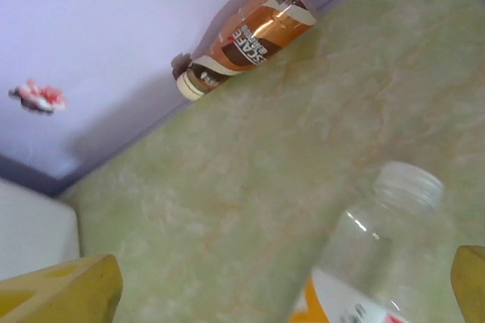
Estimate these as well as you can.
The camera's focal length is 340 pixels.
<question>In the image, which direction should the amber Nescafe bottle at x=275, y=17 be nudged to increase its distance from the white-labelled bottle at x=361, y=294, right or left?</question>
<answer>left</answer>
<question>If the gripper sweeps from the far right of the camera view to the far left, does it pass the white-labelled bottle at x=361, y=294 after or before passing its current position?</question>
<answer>before</answer>
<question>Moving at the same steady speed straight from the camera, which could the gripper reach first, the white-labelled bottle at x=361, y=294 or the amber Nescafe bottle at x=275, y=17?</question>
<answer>the white-labelled bottle</answer>
